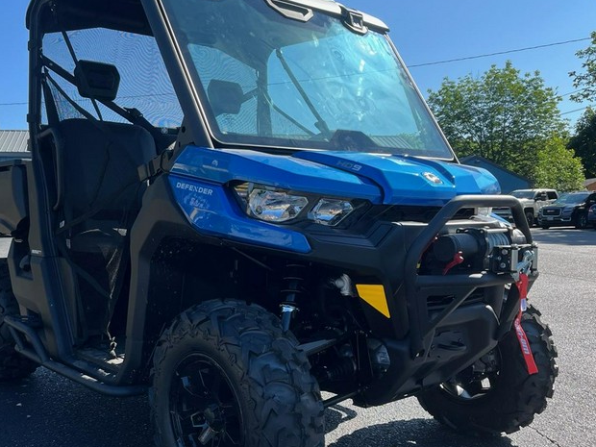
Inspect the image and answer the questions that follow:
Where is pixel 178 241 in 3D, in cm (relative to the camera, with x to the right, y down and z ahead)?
(-57, 9, 301)

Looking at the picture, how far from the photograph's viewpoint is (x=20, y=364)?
15.1 ft

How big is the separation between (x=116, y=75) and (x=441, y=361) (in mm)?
2508

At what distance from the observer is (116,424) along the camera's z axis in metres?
3.88

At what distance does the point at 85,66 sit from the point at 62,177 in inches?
27.4

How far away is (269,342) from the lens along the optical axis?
97.8 inches

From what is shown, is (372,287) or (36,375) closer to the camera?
(372,287)

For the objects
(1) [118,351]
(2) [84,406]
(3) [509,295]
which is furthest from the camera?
(2) [84,406]

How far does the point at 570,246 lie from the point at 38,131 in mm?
16752

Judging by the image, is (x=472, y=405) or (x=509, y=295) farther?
(x=472, y=405)

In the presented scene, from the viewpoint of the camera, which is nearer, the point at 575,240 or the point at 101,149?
the point at 101,149

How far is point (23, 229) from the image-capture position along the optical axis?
13.5 ft

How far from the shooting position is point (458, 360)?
2908mm

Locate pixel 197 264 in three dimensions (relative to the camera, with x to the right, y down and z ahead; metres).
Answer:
(-0.51, 0.21, 3.20)

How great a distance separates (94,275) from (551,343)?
2674 millimetres

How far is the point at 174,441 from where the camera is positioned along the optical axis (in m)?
2.76

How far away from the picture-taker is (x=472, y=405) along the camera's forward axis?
3704 millimetres

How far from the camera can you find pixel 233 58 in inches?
122

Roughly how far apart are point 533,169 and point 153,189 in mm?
44922

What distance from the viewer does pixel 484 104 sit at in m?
44.3

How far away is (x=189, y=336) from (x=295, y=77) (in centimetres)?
145

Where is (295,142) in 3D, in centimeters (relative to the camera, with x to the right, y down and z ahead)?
(-1, -38, 301)

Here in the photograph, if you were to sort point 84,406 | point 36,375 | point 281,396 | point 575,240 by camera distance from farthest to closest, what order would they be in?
point 575,240 > point 36,375 > point 84,406 > point 281,396
